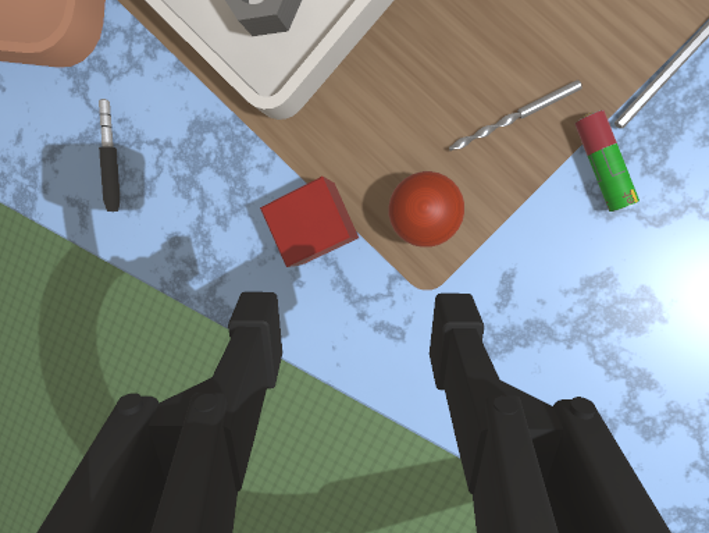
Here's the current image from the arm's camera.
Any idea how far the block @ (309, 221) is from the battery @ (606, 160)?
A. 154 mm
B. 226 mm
A
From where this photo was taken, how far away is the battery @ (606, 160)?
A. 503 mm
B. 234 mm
B
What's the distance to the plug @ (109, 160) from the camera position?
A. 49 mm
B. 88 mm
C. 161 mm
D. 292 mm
D
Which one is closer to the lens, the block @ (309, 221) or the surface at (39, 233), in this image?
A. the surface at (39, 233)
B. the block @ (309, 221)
B
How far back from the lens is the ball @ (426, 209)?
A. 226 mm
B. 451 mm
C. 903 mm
A
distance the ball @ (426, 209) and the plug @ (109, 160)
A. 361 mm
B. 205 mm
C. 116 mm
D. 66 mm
B
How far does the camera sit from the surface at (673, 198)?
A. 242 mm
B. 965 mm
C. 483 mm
A
